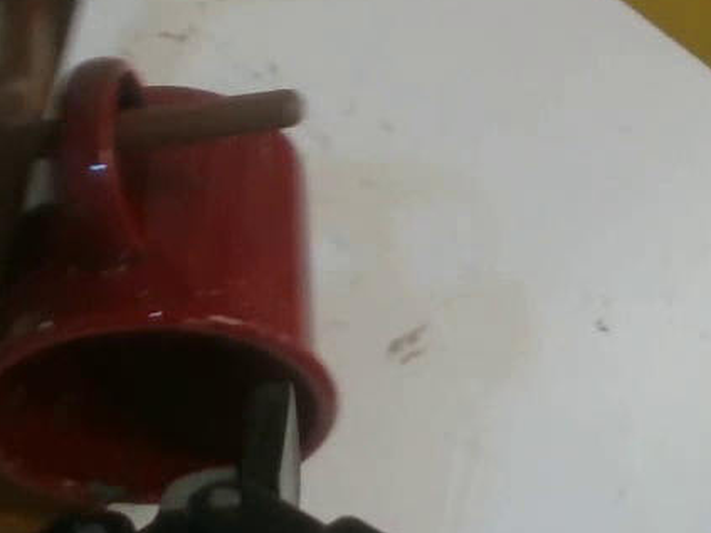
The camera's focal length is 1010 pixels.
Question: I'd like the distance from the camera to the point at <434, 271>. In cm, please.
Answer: Roughly 47 centimeters.

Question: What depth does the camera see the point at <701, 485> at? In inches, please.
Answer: It's 18 inches away.

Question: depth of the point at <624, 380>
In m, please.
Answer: 0.48 meters.

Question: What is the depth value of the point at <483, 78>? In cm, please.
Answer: Looks like 55 centimeters.

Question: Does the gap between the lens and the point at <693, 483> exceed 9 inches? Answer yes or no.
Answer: yes

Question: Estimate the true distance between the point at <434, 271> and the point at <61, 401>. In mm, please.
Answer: Around 200 millimeters.

